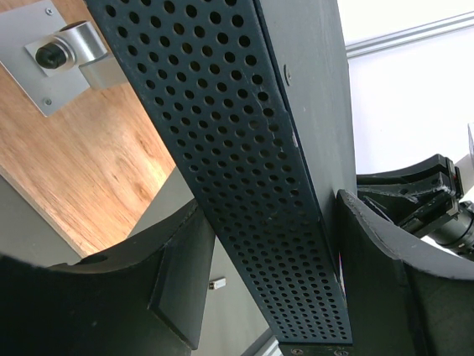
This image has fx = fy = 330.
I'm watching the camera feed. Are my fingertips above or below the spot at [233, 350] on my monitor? The fingertips appear above the spot at [233, 350] in the picture.
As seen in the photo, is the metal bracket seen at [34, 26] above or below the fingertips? In the photo, the metal bracket seen at [34, 26] is above the fingertips.
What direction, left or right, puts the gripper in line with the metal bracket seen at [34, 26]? For the metal bracket seen at [34, 26], it's left.
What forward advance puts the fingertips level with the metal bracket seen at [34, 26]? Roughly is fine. 24 cm from the fingertips.
